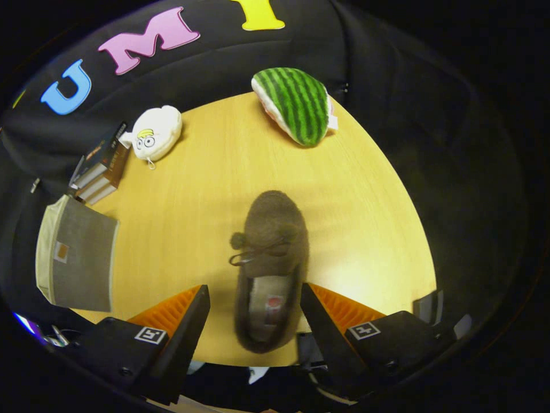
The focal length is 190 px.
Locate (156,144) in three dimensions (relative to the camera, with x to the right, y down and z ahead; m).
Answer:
(-0.295, -0.187, 0.384)

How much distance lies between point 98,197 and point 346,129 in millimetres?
743

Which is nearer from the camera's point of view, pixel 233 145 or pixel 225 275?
pixel 225 275

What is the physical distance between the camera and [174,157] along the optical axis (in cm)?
43.0

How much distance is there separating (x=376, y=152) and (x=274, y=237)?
296 millimetres

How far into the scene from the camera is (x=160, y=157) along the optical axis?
426 mm

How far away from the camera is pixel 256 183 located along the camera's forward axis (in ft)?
1.112

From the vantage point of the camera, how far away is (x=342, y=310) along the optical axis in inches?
3.76

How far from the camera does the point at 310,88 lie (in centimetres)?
28.7

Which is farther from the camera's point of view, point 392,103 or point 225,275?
point 392,103

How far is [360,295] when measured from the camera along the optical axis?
21.9 cm

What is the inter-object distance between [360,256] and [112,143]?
704 millimetres

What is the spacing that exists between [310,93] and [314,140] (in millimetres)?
110

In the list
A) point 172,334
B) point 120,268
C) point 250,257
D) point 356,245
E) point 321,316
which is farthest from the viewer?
point 120,268

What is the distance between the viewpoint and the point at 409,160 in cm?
61.2

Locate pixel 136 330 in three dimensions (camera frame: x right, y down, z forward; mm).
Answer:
(-64, 68, 51)

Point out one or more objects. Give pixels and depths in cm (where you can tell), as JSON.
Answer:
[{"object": "grey fabric storage box", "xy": [75, 261]}, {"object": "white plush toy", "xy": [156, 133], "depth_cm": 37.6}, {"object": "wooden table", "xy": [204, 195], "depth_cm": 34.6}, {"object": "watermelon-slice plush", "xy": [297, 103], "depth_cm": 30.0}, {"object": "brown fuzzy slipper", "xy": [268, 261], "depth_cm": 20.2}]

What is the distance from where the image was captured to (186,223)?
1.054 feet
